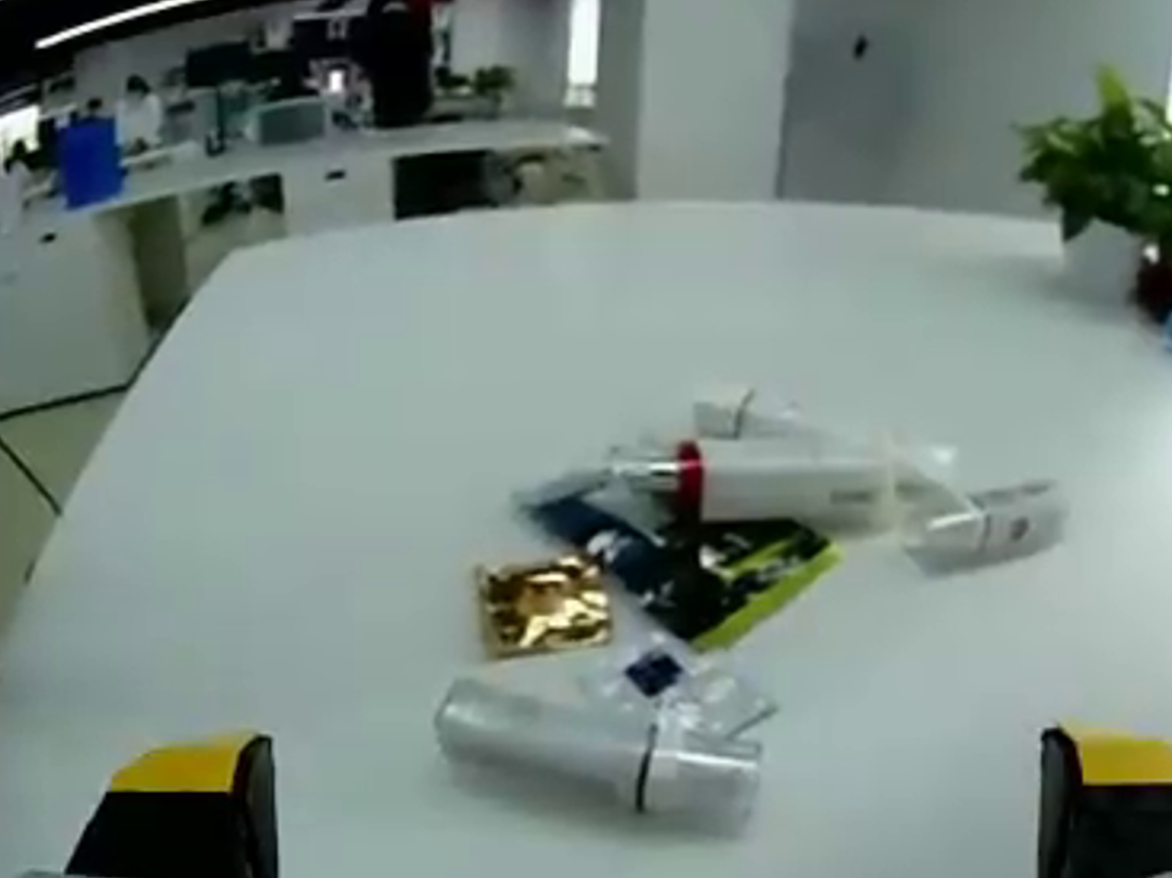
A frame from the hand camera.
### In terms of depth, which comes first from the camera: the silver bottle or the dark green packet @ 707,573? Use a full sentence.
Of the silver bottle and the dark green packet @ 707,573, the one in front from the camera's view is the silver bottle.

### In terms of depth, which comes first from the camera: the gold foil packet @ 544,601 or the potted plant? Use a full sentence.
Of the gold foil packet @ 544,601 and the potted plant, the one in front from the camera's view is the gold foil packet.

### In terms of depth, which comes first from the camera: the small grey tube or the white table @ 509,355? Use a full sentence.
Of the small grey tube and the white table, the one in front from the camera's view is the small grey tube.

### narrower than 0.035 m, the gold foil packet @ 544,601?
nope

